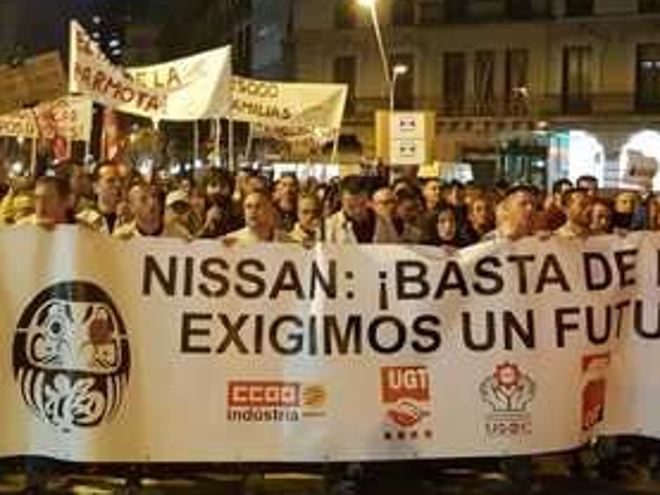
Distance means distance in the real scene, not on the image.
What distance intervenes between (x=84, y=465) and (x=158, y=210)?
1814mm

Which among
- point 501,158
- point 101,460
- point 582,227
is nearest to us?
point 101,460

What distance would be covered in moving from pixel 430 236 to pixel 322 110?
6.55 m

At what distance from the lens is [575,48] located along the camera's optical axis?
158 ft

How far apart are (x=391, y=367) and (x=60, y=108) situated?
13.4 metres

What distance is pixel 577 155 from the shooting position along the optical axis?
46.6 m

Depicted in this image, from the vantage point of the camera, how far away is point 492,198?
488 inches

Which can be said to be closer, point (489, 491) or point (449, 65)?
point (489, 491)

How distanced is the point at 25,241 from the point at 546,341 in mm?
3098

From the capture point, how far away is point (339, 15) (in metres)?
52.5

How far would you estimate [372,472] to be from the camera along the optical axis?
7.91 m

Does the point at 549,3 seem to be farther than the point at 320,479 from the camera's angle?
Yes

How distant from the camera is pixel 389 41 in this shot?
51326mm

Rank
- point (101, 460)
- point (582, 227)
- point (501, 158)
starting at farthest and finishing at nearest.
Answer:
1. point (501, 158)
2. point (582, 227)
3. point (101, 460)

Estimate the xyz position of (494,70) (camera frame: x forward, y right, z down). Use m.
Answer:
(49.49, 6.48, -7.01)

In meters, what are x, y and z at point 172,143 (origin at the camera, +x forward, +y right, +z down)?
(67.29, -8.48, -5.59)

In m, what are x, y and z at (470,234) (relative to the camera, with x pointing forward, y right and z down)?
(10.78, 1.19, -0.12)

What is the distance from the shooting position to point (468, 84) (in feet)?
164

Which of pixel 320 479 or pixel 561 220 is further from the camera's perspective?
pixel 561 220

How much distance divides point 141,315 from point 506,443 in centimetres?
226

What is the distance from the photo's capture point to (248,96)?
15.6m

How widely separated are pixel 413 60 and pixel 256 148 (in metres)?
7.61

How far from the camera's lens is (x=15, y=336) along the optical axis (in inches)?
276
